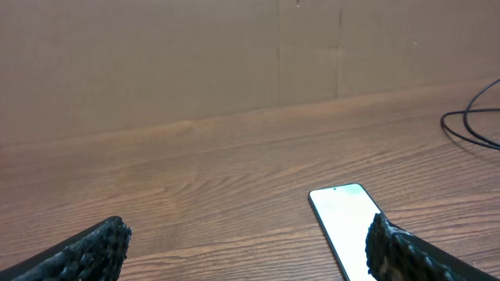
- Is the phone at [346, 209] to the gripper's left or to its right?
- For alignment with the phone at [346, 209], the direction of travel is right.
- Suppose you drive the end effector forward by 0.08 metres. Would you still come up short of the phone at [346, 209]? Write 1 for yes and 0 for no.
- 1
